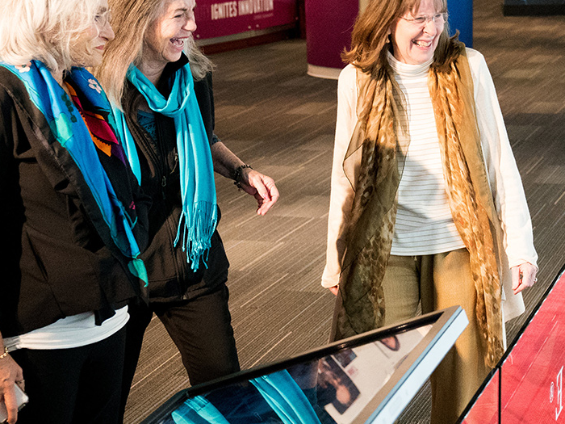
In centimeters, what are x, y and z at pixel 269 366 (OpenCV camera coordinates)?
(-2, 23, 177)

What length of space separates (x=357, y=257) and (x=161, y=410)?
4.82ft

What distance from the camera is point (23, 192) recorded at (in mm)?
2318

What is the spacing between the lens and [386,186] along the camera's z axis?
3.04 m

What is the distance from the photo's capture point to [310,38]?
12.4 m

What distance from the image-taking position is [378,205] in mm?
3027

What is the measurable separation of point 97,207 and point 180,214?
0.45m

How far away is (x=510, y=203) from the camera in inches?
123

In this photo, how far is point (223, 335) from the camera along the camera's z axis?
9.30ft

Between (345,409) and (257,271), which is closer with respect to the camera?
(345,409)

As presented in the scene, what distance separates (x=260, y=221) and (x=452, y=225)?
12.6ft

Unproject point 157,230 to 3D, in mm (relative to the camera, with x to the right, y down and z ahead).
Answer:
(-287, 44, 2738)

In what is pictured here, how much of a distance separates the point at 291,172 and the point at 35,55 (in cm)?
581

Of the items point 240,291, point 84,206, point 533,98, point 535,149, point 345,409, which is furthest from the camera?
point 533,98

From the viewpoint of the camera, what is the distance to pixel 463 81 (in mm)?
2954

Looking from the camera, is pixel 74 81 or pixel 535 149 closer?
pixel 74 81

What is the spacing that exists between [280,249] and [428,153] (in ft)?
10.6

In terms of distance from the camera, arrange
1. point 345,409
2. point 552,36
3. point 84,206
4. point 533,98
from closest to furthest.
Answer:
point 345,409
point 84,206
point 533,98
point 552,36

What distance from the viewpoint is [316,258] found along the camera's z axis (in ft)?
19.8

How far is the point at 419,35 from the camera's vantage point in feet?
9.55

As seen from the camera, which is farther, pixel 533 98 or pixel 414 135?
pixel 533 98

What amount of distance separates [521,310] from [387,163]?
573 mm

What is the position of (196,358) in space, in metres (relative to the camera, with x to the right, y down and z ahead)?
(-0.21, 0.36, 2.85)
